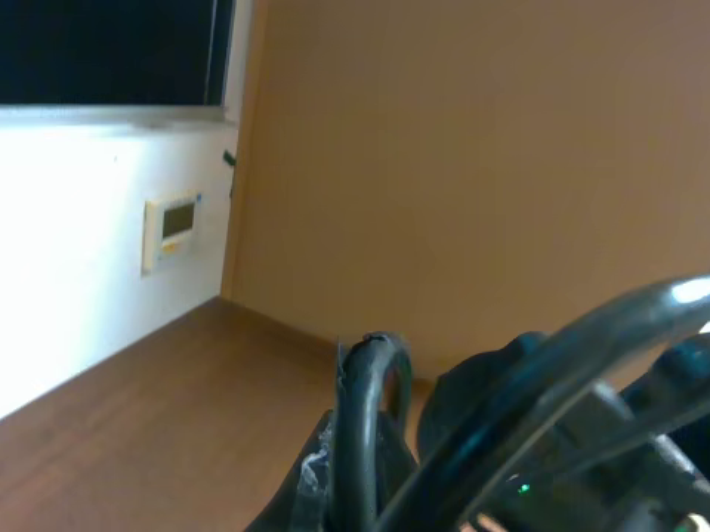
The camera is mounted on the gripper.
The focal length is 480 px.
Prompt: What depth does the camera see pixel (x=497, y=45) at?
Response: around 740 mm

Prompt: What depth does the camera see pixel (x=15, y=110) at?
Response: around 571 mm

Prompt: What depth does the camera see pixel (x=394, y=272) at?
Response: around 914 mm

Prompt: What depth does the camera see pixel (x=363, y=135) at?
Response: around 859 mm

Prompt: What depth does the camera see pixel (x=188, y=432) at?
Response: around 695 mm

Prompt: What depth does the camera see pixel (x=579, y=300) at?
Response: around 807 mm

